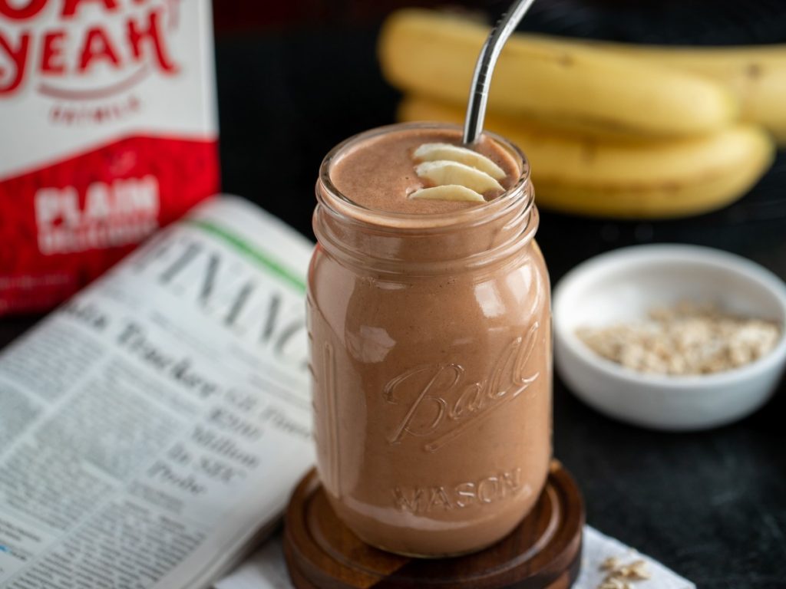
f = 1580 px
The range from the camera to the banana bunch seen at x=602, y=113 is 75 cm.
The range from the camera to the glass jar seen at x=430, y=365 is 50 cm.
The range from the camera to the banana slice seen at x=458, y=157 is 51 cm.
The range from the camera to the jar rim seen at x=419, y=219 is 49 cm.
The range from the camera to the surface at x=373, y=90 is 88 cm.
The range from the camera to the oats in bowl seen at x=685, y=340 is 66 cm.
